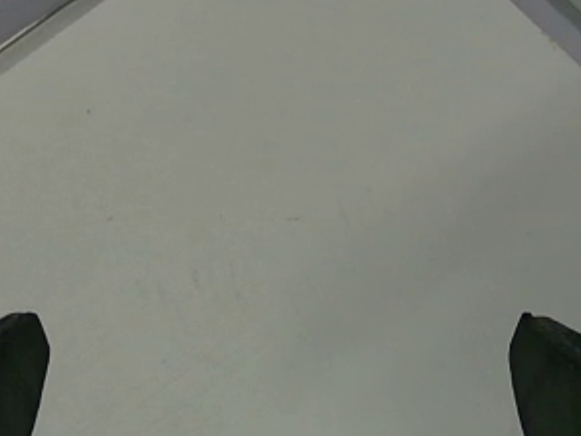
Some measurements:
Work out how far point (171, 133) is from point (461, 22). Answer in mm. Around 191 millimeters.
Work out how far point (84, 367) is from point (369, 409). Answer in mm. Around 170 millimeters.
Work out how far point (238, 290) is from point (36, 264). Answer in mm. Around 140 millimeters.
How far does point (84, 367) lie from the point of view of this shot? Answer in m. I'd say 0.450 meters.
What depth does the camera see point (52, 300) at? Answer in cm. Roughly 47.5 centimeters from the viewpoint.
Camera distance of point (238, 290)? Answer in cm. Roughly 44.0 centimeters from the viewpoint.
